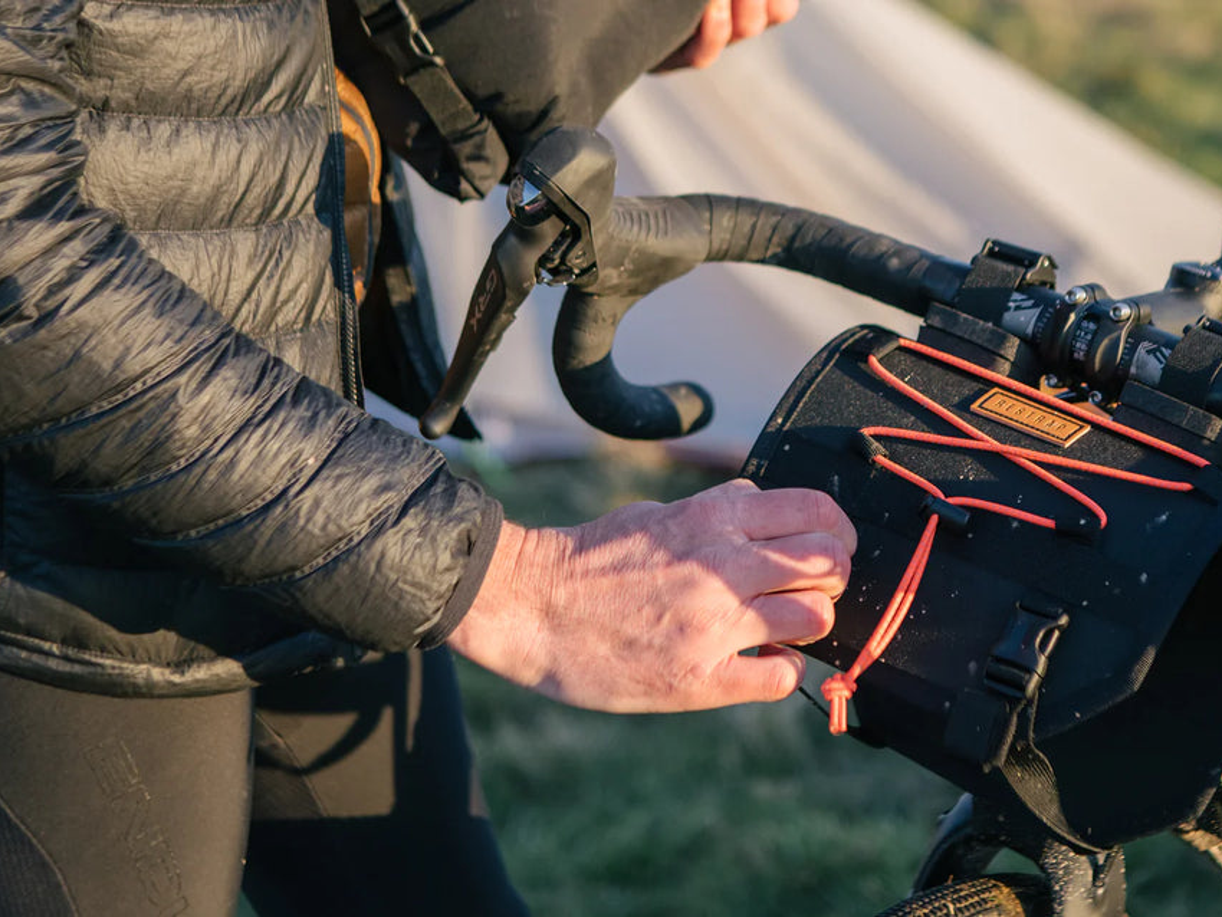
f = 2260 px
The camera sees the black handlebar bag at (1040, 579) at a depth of 0.797 meters.
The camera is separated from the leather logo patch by 0.833 meters.
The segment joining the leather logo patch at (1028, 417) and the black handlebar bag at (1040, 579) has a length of 0.068 meters.
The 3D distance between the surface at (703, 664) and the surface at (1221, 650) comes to 0.192 meters.
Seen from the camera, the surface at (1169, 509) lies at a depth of 0.780 meters.
